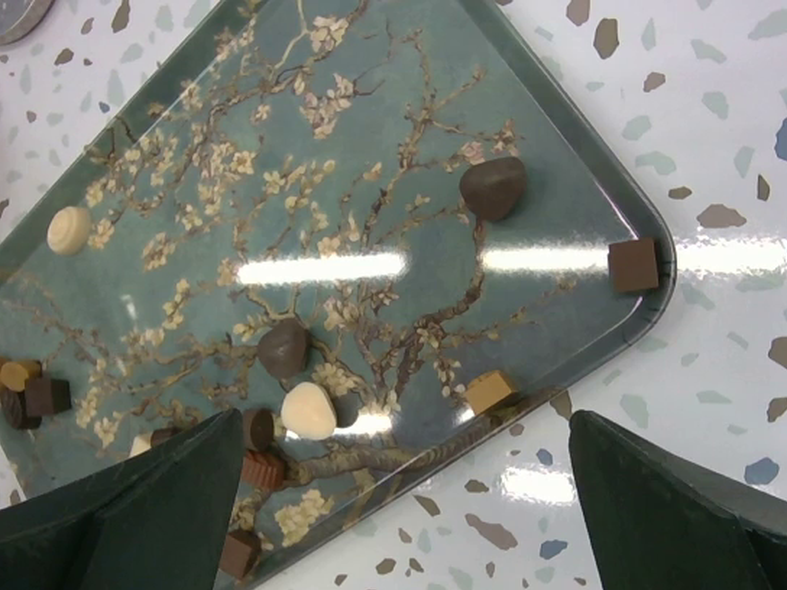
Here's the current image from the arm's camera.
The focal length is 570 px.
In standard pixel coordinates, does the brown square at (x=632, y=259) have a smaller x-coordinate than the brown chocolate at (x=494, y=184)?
no
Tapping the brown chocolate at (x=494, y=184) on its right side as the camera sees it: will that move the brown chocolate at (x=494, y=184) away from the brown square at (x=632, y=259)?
yes
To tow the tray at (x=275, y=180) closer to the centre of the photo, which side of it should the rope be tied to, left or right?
right
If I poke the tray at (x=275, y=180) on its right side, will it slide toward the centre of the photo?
no
